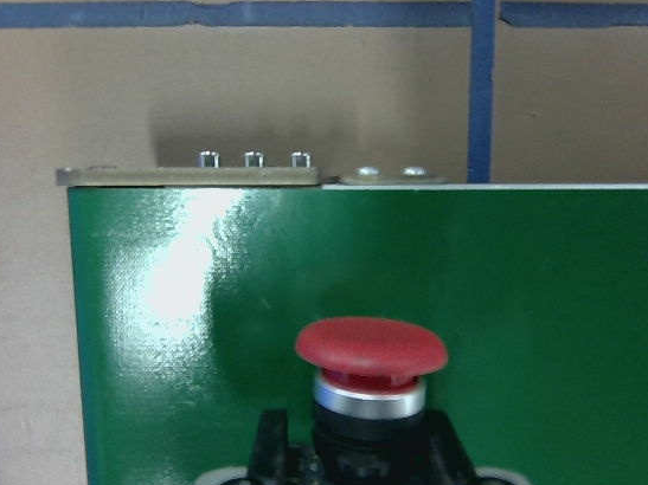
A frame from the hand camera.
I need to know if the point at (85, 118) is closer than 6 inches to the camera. No.
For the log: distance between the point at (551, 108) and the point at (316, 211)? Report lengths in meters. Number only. 0.130
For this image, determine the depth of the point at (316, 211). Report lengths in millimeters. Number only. 168
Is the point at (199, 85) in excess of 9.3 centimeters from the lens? Yes.
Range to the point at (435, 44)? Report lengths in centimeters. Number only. 23.1
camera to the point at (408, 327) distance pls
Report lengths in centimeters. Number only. 14.0
